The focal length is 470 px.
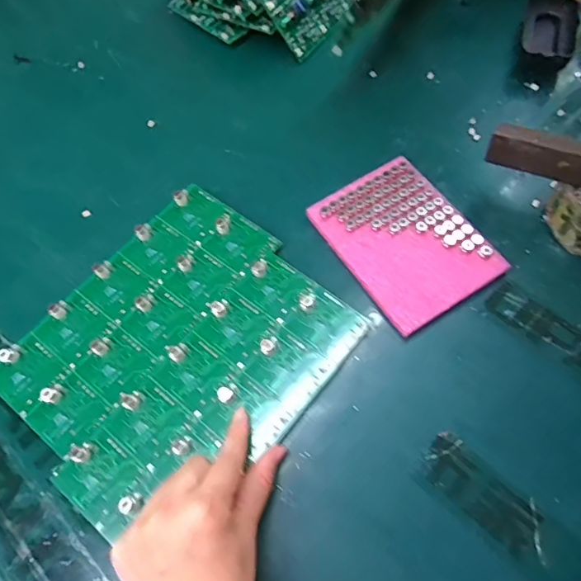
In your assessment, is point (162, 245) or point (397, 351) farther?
point (162, 245)

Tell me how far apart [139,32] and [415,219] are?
0.395 meters

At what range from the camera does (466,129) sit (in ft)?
1.469

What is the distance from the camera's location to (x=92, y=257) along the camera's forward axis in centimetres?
41.7

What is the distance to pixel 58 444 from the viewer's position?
0.341 metres

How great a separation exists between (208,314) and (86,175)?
20.5cm

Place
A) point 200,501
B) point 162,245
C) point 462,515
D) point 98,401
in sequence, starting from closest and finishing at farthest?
point 200,501
point 462,515
point 98,401
point 162,245

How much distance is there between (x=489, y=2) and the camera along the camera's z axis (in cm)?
51.9

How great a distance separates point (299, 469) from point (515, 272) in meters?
0.233

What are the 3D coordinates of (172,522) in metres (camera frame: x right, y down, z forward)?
(-0.064, 0.127, 0.261)

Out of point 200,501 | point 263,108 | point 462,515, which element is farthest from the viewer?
point 263,108

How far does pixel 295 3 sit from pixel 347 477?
0.467 metres

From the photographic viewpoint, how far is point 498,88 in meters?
0.476

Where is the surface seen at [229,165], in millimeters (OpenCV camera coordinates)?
(-57, -119, 456)

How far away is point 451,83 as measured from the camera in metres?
0.478

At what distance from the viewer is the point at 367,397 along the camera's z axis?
0.341m

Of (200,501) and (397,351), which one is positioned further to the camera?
(397,351)

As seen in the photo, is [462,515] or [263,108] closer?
[462,515]

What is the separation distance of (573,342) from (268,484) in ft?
0.812

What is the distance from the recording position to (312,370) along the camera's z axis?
34.6cm

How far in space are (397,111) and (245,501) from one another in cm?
38.3

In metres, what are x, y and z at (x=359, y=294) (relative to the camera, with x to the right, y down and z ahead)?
(0.057, 0.003, 0.379)

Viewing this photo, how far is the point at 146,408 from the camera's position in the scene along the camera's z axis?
1.131 feet
